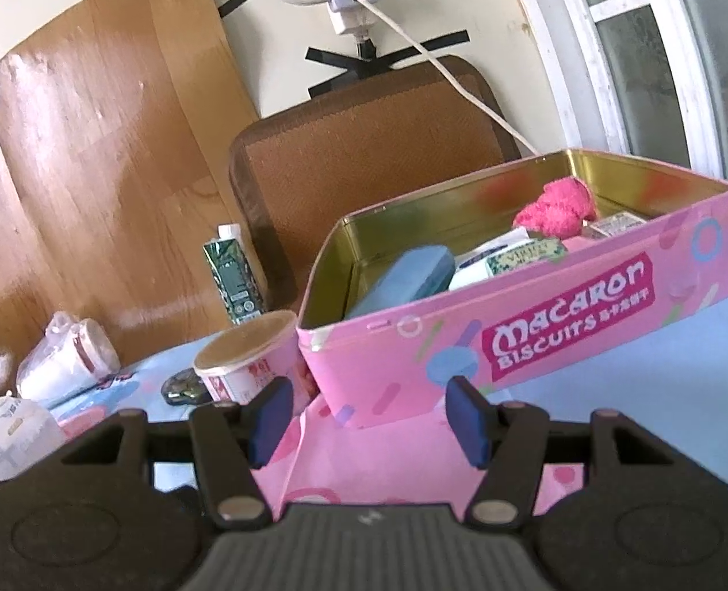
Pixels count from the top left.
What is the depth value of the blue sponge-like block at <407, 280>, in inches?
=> 13.3 in
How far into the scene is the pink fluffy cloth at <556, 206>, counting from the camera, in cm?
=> 35.8 cm
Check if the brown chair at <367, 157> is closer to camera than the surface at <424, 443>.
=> nope
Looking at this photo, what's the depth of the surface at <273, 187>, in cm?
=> 52.0 cm
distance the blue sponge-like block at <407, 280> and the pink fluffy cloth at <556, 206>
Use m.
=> 0.159 m
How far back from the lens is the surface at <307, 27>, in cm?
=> 47.7 cm
